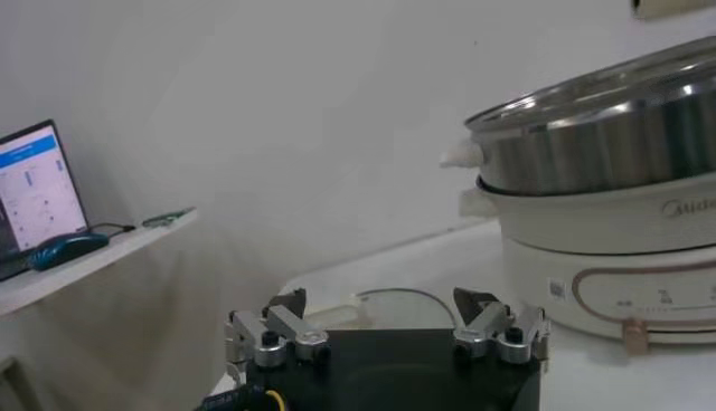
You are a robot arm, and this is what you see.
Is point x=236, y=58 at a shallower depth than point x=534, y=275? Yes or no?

no

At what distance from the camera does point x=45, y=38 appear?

761 mm

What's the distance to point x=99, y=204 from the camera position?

847 mm

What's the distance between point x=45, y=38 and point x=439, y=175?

860 mm

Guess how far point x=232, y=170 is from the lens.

781 mm

